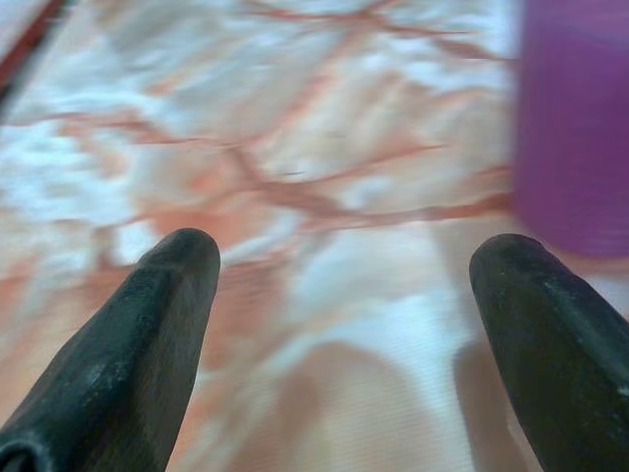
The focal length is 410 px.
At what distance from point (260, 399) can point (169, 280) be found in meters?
0.070

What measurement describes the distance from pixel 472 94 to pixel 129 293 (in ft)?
0.615

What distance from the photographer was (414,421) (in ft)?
0.373

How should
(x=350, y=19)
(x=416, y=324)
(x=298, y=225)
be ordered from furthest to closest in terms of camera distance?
(x=350, y=19) > (x=298, y=225) > (x=416, y=324)

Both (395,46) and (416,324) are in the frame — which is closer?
(416,324)

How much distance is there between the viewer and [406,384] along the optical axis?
12.0 centimetres

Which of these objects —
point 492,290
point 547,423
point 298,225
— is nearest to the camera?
point 547,423

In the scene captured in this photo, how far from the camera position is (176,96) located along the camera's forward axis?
0.268 meters

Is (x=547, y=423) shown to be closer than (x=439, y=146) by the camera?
Yes

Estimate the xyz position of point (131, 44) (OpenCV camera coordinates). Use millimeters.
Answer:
(-159, -166, 348)

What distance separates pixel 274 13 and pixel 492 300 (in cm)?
30.7

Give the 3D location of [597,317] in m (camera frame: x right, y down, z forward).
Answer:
(0.045, 0.013, 0.064)

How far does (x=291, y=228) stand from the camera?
170 mm

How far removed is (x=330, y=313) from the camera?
0.462 feet

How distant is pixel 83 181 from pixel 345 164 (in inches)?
5.99

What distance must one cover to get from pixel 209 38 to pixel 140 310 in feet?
1.006

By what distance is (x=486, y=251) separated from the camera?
9.4 cm

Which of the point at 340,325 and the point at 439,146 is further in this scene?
the point at 439,146

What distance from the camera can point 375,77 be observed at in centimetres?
22.9

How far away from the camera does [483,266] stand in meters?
0.095

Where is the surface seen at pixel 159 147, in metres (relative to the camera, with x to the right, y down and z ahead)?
(-0.090, -0.052, 0.234)

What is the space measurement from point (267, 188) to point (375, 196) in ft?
0.171

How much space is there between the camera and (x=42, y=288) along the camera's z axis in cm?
18.2
